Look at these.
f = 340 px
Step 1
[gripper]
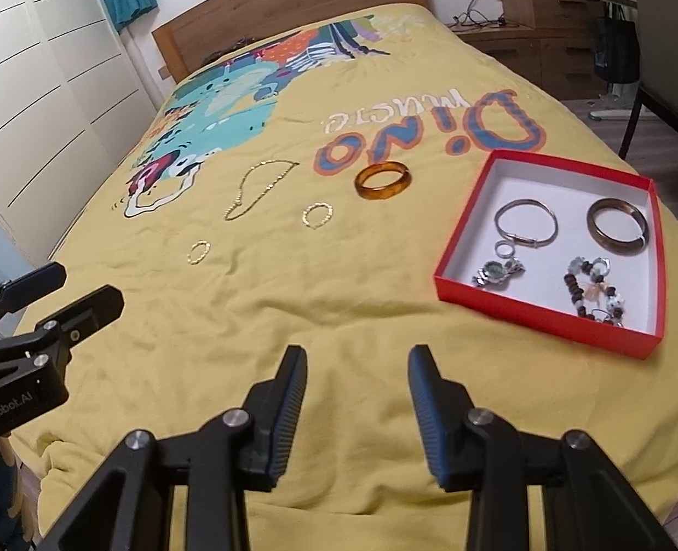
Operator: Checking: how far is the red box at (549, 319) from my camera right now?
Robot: ~0.219 m
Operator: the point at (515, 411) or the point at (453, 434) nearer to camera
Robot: the point at (453, 434)
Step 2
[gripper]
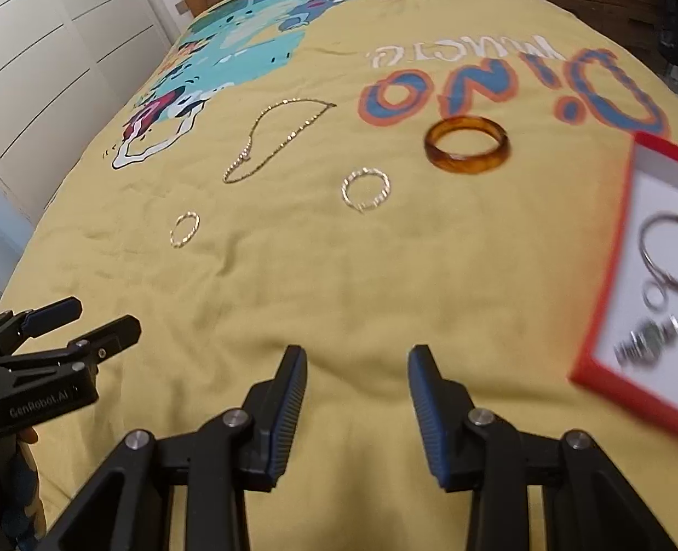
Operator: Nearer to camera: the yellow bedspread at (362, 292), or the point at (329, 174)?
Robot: the yellow bedspread at (362, 292)
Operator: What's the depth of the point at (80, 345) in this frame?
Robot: ~0.134 m
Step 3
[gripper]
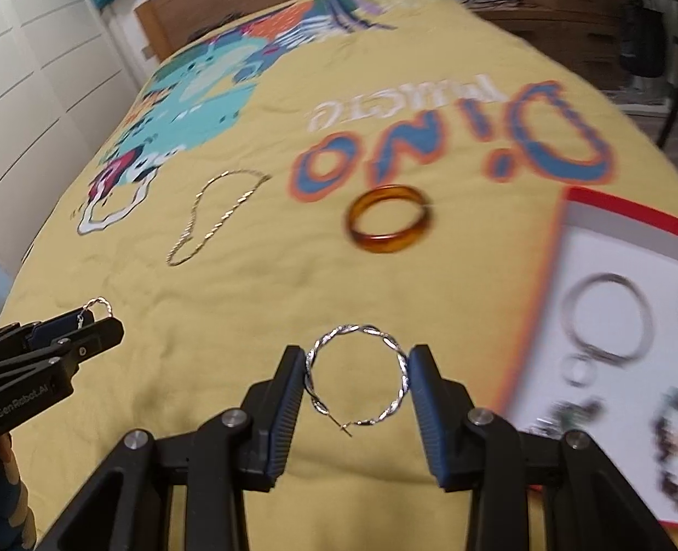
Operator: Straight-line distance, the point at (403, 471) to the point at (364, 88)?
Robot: ~0.515 m
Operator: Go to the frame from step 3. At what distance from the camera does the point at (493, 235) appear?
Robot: ~0.240 m
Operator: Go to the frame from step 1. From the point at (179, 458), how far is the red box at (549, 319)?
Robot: ~0.250 m
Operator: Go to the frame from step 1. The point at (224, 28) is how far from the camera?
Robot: ~1.454 m
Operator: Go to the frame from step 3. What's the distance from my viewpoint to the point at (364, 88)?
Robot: ~0.477 m
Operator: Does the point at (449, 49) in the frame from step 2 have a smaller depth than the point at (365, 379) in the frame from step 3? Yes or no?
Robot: no
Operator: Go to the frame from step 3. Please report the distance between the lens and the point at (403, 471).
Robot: ~0.167 m
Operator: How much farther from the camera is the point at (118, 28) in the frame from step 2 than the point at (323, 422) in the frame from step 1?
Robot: 0.872 m
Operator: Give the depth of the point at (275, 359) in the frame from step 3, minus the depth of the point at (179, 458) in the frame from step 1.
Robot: 0.169 m
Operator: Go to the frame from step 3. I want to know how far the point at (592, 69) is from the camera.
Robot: ~1.045 m
